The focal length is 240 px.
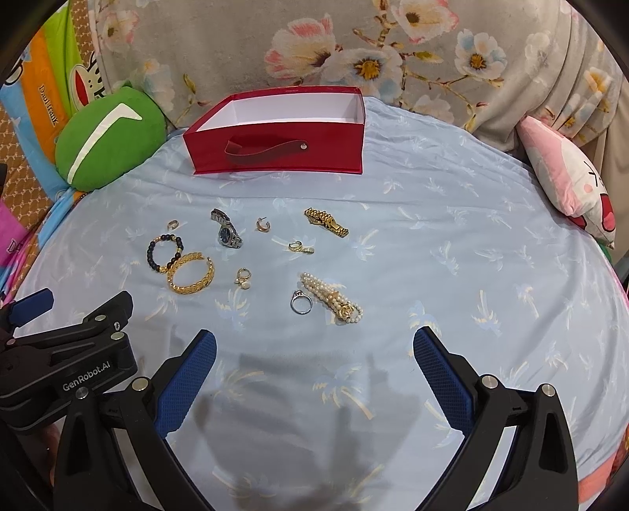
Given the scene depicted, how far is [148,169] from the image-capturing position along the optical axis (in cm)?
45.2

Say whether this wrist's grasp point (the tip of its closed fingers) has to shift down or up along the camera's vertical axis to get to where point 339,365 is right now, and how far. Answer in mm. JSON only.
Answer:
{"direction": "down", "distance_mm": 48}

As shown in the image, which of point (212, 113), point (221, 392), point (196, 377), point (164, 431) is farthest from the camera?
point (212, 113)

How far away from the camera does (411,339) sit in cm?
20.3

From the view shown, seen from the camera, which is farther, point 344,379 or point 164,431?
point 344,379

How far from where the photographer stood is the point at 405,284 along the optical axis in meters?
0.244

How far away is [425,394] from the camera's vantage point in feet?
0.550

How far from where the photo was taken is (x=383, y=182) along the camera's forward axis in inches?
14.93

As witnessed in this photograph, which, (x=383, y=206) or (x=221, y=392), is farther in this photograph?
(x=383, y=206)

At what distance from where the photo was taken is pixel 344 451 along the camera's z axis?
0.465ft

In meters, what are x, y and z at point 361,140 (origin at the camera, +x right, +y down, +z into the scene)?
(0.072, -0.195, 0.344)

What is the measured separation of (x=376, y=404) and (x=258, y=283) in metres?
0.162

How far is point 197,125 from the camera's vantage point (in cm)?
38.7

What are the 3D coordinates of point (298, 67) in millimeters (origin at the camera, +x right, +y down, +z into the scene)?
(-43, -495, 463)

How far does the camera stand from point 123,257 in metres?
0.272

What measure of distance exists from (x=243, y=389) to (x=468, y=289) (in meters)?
0.251

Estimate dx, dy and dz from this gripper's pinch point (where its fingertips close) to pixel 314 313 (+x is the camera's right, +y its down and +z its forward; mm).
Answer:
(-2, 9, 95)

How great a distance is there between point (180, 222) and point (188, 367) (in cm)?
29.9

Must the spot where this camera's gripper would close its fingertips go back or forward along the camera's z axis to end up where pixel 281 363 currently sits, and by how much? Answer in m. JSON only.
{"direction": "forward", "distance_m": 0.062}

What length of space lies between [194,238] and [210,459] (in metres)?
0.261

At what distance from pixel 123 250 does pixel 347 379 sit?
349 mm

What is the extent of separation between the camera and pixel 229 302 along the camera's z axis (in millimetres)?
230

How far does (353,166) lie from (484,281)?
274 mm

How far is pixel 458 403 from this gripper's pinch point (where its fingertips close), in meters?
0.082

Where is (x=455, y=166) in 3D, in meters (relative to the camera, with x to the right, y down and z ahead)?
(0.304, -0.213, 0.440)

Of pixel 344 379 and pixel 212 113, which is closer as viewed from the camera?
pixel 344 379

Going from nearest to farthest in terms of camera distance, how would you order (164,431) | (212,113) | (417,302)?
(164,431) → (417,302) → (212,113)
